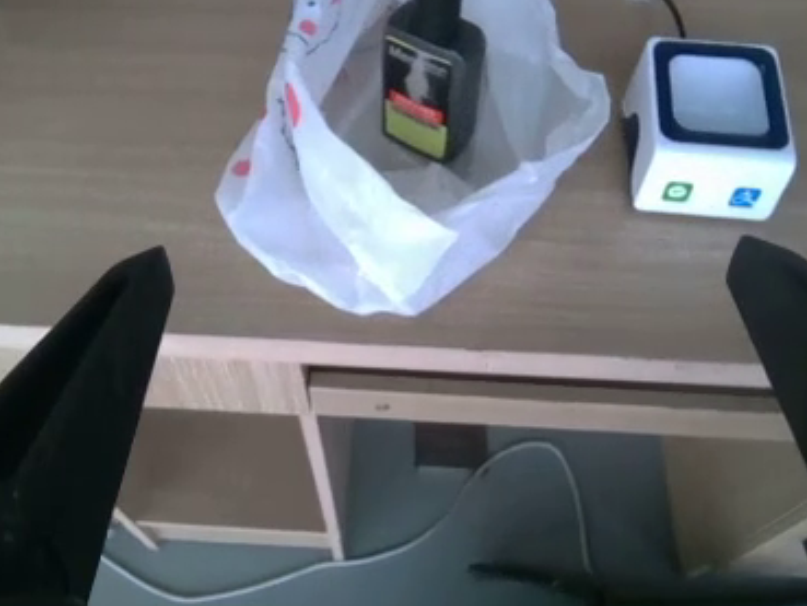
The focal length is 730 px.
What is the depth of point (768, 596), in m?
0.996
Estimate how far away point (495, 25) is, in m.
0.551
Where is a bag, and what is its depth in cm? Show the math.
Pixel: (372, 226)
Opposite edges: (286, 34), (562, 172)
Apparent size = √((562 − 286)² + (172 − 34)²) = 309 px
Physical size ≈ 17.5 cm
Distance = focal length × physical size / apparent size = 730 × 17.5 / 309 = 41.3 cm
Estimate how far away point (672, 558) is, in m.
1.030
